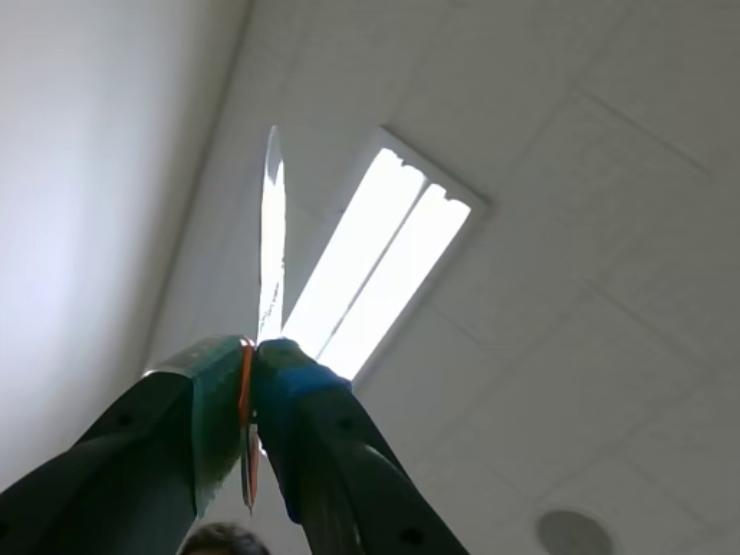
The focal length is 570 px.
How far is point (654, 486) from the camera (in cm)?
135.3
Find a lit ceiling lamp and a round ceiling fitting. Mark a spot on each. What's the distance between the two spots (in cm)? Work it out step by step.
Lit ceiling lamp: at (382, 266), depth ≈ 149.6 cm
Round ceiling fitting: at (574, 538), depth ≈ 155.3 cm
Gap in the image plane ≈ 92.4 cm
Depth gap = 155.3 − 149.6 = 5.7 cm
Total distance = √(gap in the image plane² + depth gap²) = √(92.4² + 5.7²) = 92.6 cm
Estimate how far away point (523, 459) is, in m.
1.521
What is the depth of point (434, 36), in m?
1.147
